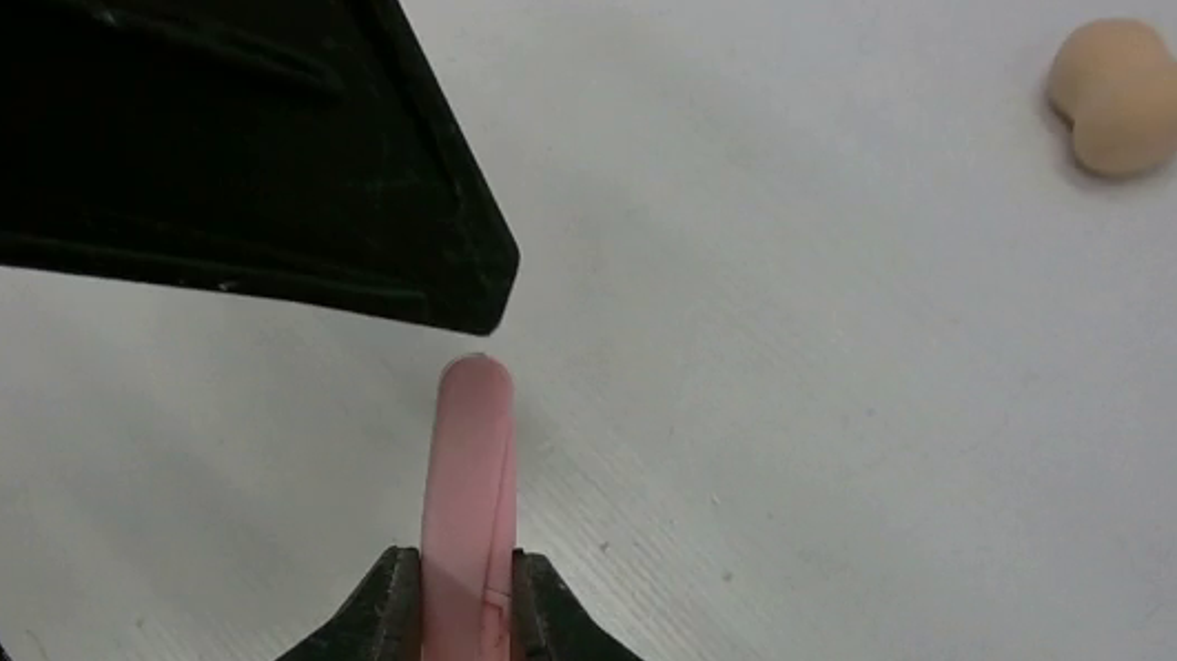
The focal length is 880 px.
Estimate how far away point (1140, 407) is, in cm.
27.6
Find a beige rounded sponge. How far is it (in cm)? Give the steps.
Pixel: (1116, 76)
Edges: (1113, 21), (1113, 176)
Size in the image = 176 − 21 = 155 px
Physical size ≈ 5.1 cm
Distance from the camera = focal length × physical size ÷ size in the image = 880 × 5.1 ÷ 155 = 29.0 cm
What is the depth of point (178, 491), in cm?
30.4
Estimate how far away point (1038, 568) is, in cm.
26.4
